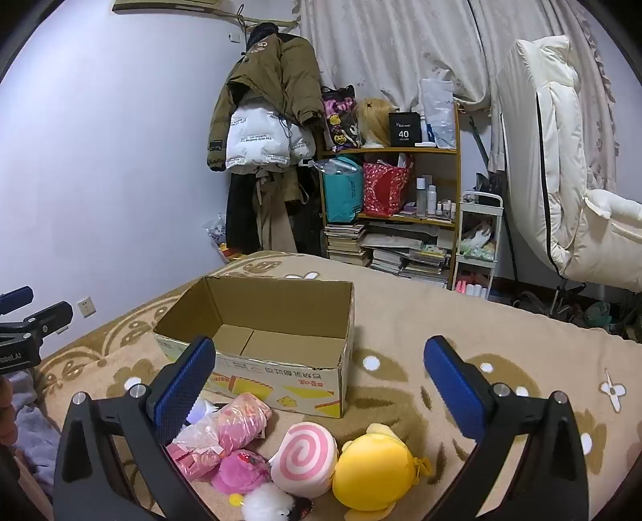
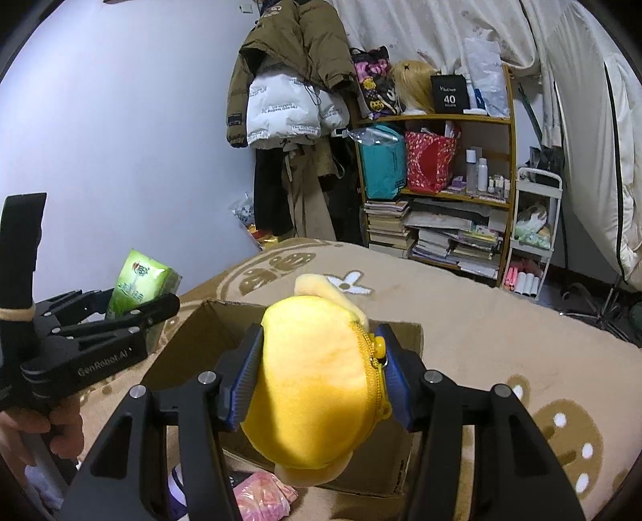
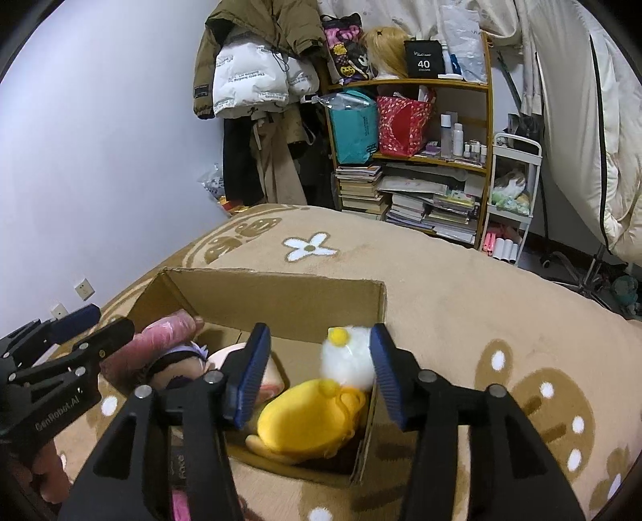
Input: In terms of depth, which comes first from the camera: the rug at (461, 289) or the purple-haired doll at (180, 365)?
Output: the purple-haired doll
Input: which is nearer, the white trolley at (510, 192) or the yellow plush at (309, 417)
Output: the yellow plush
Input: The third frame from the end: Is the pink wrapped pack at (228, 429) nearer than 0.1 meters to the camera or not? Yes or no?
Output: no
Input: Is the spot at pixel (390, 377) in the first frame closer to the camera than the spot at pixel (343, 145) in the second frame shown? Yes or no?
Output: yes
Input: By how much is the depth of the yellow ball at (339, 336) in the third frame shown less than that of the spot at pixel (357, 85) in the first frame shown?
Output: 0.881 meters
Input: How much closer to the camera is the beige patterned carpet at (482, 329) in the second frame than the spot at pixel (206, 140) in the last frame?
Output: 0.781 meters
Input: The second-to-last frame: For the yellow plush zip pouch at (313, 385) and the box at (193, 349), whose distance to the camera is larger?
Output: the box
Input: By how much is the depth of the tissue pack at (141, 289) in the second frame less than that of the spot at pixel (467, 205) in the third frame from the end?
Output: 0.716 meters
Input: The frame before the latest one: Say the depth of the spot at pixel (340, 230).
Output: 1.266 meters
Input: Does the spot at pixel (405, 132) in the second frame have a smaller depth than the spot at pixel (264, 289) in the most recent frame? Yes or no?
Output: no
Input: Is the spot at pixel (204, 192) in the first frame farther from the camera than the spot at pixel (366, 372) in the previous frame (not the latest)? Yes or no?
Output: yes
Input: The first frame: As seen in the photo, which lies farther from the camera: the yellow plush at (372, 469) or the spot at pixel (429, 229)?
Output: the spot at pixel (429, 229)
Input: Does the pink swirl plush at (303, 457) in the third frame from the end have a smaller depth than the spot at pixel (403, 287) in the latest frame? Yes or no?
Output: yes
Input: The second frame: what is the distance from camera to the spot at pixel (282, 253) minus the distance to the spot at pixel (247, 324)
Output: 0.359 meters
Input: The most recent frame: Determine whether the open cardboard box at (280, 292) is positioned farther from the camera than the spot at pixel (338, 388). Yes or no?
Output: yes
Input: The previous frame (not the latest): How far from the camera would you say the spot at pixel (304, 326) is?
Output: 0.108 meters
